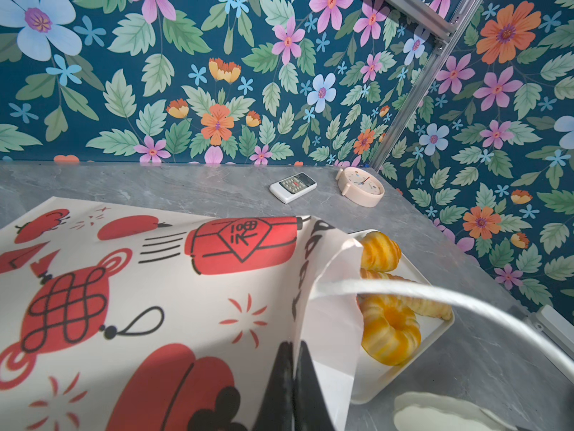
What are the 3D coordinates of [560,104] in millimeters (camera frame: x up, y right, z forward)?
(230, 610, 513)

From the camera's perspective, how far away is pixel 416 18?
56.3cm

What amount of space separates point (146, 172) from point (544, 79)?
2.877 feet

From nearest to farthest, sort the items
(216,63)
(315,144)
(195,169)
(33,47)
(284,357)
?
(284,357), (33,47), (216,63), (195,169), (315,144)

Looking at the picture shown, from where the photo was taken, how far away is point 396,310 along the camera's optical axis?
0.346 m

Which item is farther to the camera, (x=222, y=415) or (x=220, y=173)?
(x=220, y=173)

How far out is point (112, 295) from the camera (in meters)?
0.133

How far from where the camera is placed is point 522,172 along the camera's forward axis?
574mm

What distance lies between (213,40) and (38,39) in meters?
0.235

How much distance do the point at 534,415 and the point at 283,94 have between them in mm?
696

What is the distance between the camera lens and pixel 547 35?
0.519 meters

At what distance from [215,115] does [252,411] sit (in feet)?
1.682

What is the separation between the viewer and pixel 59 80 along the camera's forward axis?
36.8 cm

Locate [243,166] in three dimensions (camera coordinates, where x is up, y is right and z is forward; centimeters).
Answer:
(11.2, -10.6, 59.1)

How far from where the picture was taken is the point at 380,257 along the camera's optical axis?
43.2 centimetres

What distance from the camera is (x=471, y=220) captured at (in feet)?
2.206

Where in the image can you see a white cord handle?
(392, 283)

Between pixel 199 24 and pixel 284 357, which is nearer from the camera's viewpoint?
pixel 284 357
